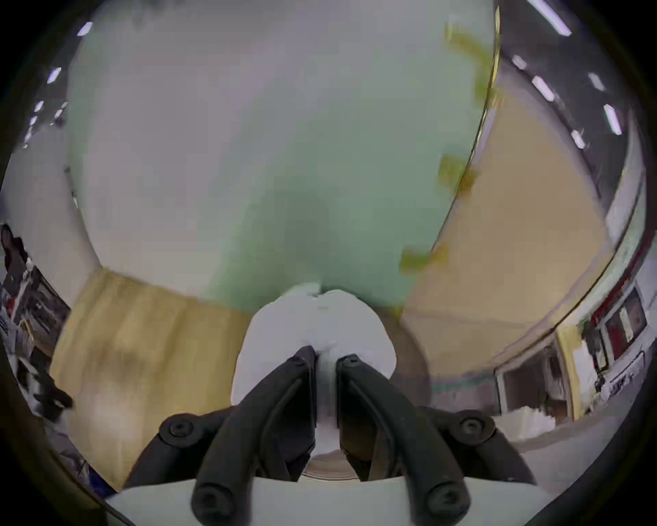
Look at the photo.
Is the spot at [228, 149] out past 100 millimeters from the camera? Yes.
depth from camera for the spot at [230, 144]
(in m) Around 0.256 meters.
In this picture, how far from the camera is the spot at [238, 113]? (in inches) Around 8.8 inches.
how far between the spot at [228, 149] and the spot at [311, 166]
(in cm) Around 14.6 centimeters.
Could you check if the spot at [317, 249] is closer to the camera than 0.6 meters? Yes.
